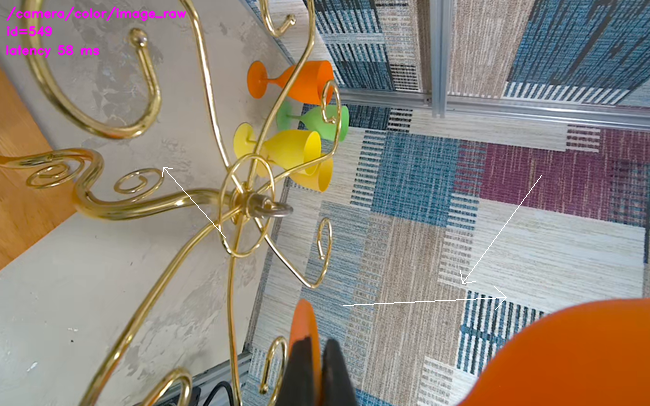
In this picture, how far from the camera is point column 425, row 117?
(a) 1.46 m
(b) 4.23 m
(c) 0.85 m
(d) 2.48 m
(c) 0.85 m
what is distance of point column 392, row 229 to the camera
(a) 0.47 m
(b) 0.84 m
(b) 0.84 m
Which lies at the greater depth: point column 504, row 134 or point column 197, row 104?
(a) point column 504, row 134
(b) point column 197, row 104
(a) point column 504, row 134
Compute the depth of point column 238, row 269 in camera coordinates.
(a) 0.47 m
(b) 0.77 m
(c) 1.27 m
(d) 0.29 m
(b) 0.77 m
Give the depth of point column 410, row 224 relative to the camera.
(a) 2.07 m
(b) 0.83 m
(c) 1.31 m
(b) 0.83 m
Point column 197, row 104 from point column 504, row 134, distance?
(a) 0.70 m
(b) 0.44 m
(a) 0.70 m
